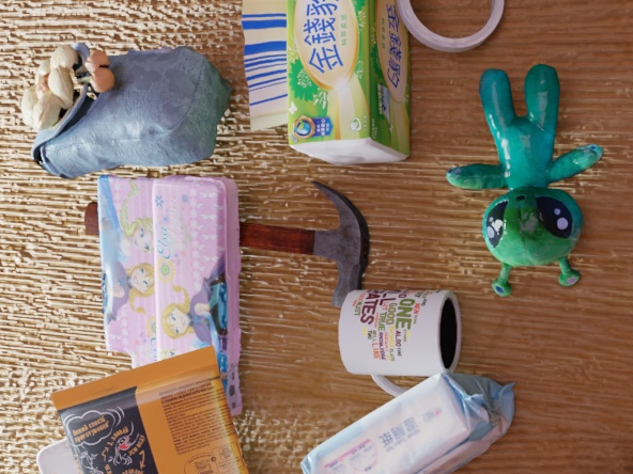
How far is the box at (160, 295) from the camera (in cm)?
94.2
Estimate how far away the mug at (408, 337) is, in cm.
86.9
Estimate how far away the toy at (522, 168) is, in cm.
82.7
